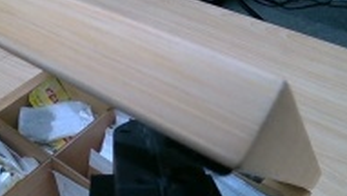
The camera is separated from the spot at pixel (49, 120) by 30.5 cm.
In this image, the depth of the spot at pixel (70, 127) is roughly 29.8 cm.
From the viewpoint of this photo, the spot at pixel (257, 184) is 25.6 cm away.
